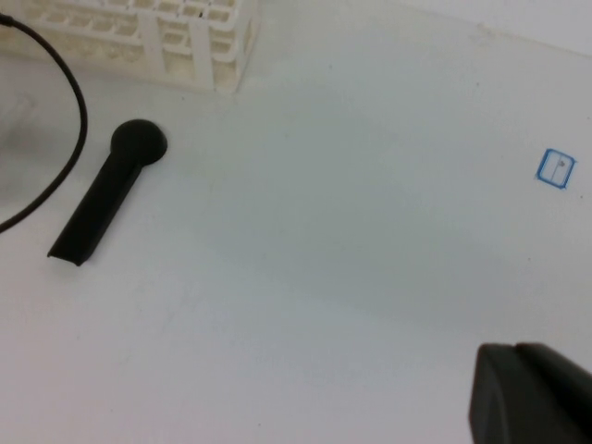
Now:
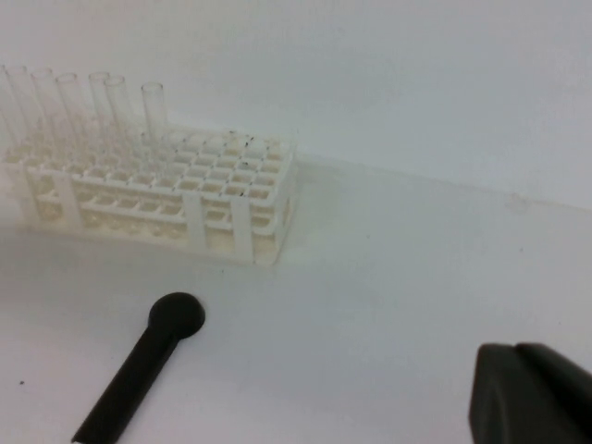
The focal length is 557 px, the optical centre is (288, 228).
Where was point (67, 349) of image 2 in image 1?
[31, 171]
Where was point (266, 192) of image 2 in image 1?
[226, 14]
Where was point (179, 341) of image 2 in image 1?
[143, 168]
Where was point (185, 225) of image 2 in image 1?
[142, 47]
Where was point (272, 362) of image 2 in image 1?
[233, 188]
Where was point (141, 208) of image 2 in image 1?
[94, 27]
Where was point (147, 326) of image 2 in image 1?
[110, 152]
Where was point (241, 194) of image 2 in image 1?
[200, 16]
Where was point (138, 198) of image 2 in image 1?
[90, 16]
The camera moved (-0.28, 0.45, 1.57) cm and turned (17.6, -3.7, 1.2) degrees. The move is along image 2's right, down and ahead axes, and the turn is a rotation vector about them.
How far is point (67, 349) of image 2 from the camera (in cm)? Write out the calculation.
Same point in image 1: (31, 171)
Lens distortion: small
Corrected for the turn = (31, 171) rotated by (-17.6, 3.7, -1.2) degrees = (70, 348)
Shift in x = 70 - 67 = 3 px, too small to triangulate
Depth by eye ~ 43.1 cm
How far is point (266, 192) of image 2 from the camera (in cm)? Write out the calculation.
Same point in image 1: (226, 14)
Lens distortion: small
Corrected for the turn = (226, 14) rotated by (-17.6, 3.7, -1.2) degrees = (263, 196)
Shift in y = 196 - 192 = 4 px, too small to triangulate
Depth by eye ~ 46.9 cm
